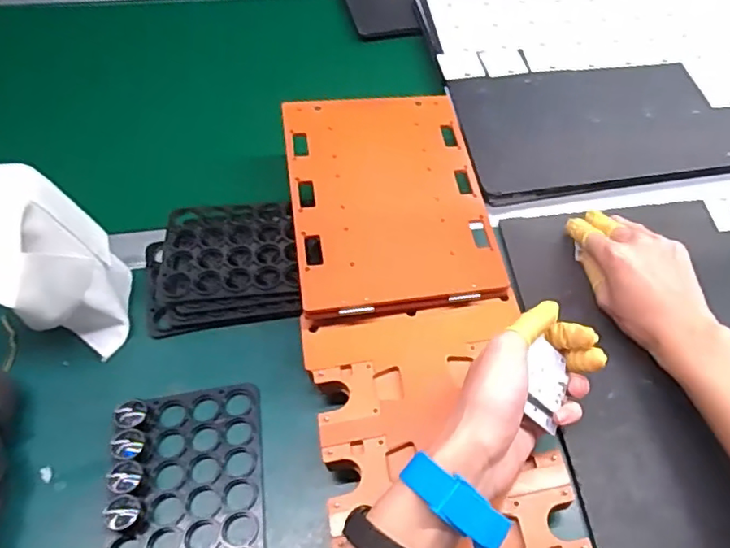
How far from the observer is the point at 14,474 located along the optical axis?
1.383ft

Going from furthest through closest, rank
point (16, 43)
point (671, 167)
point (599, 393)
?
point (16, 43)
point (671, 167)
point (599, 393)

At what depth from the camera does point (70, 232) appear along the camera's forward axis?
461mm

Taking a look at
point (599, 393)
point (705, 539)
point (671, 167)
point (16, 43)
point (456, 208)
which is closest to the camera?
point (705, 539)

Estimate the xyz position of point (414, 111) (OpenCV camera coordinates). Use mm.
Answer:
(52, -154, 560)

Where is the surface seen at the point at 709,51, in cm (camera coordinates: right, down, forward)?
(42.0, -27.1, 65.3)

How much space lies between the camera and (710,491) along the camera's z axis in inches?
14.57

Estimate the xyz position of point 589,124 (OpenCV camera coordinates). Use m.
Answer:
(0.243, -0.159, 0.591)

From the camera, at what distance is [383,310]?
1.436 feet

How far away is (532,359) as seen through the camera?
1.177 ft

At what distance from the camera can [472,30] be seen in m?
0.696

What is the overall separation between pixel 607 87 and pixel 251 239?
0.423m

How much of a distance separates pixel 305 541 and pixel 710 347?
1.031 ft

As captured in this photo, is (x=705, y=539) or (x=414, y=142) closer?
(x=705, y=539)

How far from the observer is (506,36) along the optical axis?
68.5 cm

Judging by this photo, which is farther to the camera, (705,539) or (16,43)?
(16,43)

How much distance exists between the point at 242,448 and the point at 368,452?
0.325ft

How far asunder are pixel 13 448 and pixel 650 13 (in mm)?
804

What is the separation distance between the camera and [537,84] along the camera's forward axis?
64.0 cm

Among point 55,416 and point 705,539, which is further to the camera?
point 55,416

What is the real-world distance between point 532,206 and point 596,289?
0.393 ft

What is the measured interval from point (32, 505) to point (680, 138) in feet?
2.127

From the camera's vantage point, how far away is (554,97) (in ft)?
2.045
